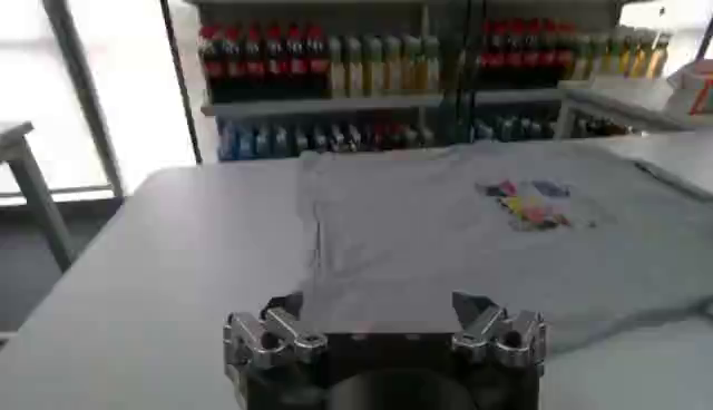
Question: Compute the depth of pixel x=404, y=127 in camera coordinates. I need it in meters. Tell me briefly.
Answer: The depth of pixel x=404, y=127 is 1.471 m.

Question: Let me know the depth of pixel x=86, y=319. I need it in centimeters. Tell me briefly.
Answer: The distance from the camera to pixel x=86, y=319 is 33.0 cm.

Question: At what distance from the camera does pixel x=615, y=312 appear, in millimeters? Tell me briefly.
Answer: The distance from the camera to pixel x=615, y=312 is 329 mm.

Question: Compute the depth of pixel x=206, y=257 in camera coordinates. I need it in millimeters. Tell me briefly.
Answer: The z-distance from the camera to pixel x=206, y=257 is 411 mm.

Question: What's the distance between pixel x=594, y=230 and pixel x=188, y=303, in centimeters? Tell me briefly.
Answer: In the real scene, pixel x=594, y=230 and pixel x=188, y=303 are separated by 46.9 cm, point to point.

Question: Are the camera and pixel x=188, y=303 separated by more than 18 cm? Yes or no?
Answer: Yes.

